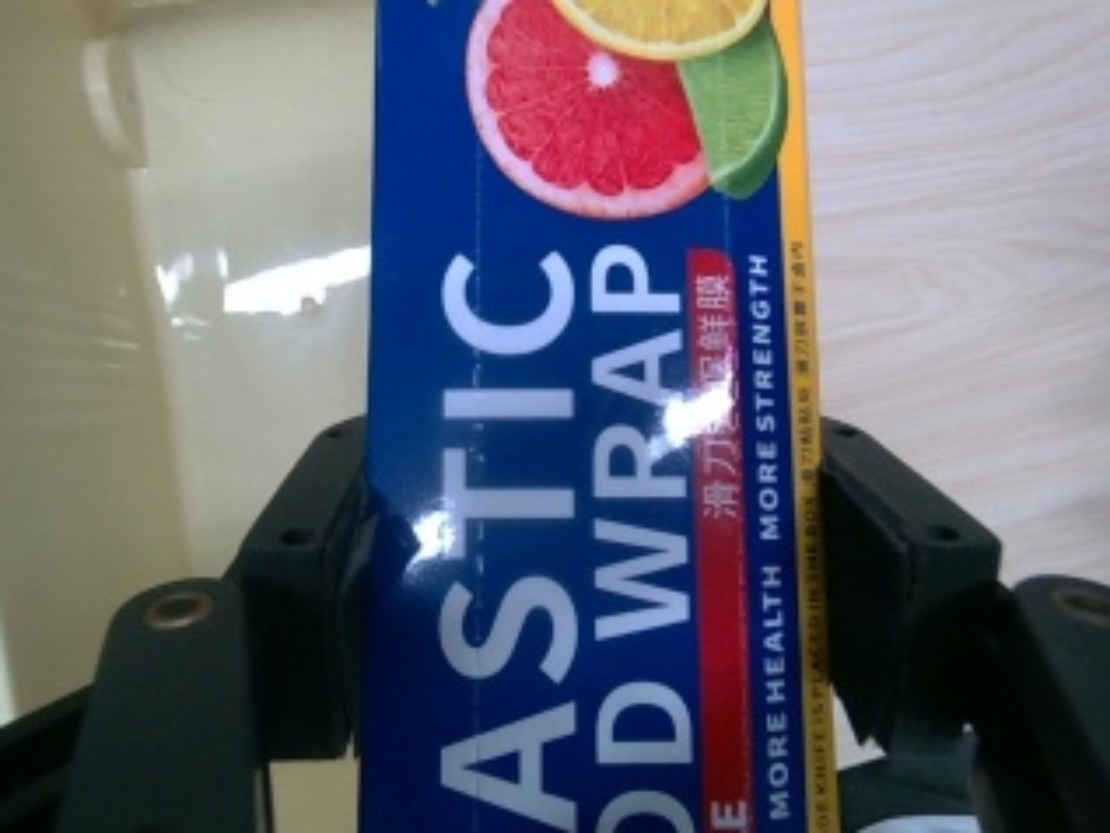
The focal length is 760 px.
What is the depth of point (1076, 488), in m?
0.423
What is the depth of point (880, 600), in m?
0.077
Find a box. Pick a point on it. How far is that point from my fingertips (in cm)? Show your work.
Where the fingertips would meet: pixel (576, 470), depth ≈ 11.4 cm
Box: pixel (600, 694), depth ≈ 8.3 cm
Forward = object depth − fingertip depth = 8.3 − 11.4 = -3.1 cm
Right of the fingertips ≈ 0.0 cm
Down from the fingertips ≈ 2.3 cm
Total distance = √(forward² + right² + down²) = √((-3.1)² + 0.0² + 2.3²) = 3.9 cm
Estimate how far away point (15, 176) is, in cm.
24.1
